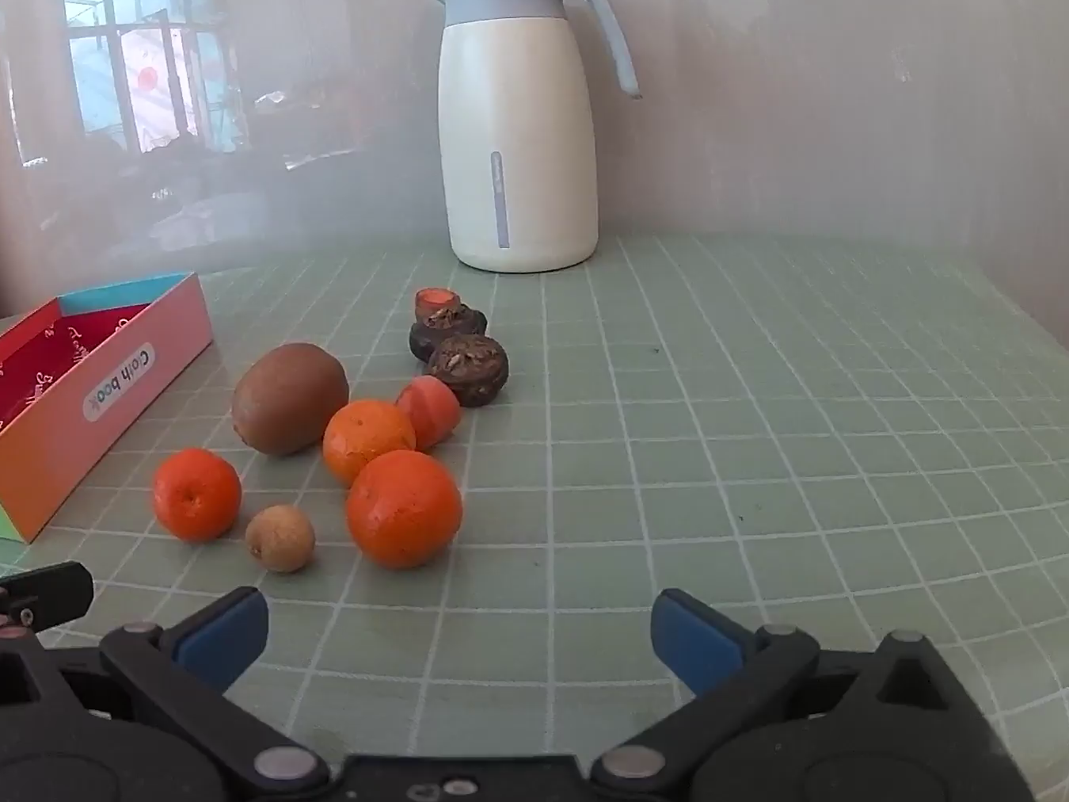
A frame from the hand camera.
line length the white thermos jug seen at [516, 121] to the orange seen at [402, 508] ... 0.330 m
width of the orange seen at [402, 508] ... 0.040 m
proximity winner the orange seen at [402, 508] vs the white thermos jug ... the orange
